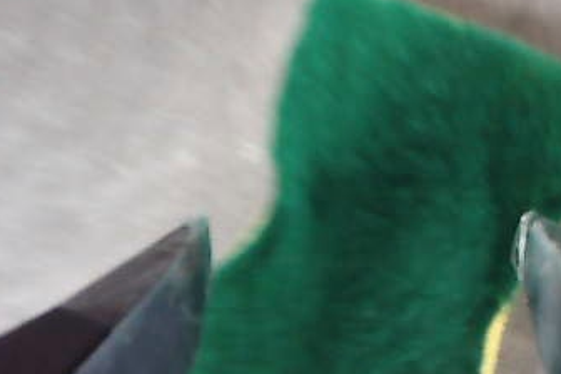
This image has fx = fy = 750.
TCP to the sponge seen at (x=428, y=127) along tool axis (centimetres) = 4.1
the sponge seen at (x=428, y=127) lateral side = right
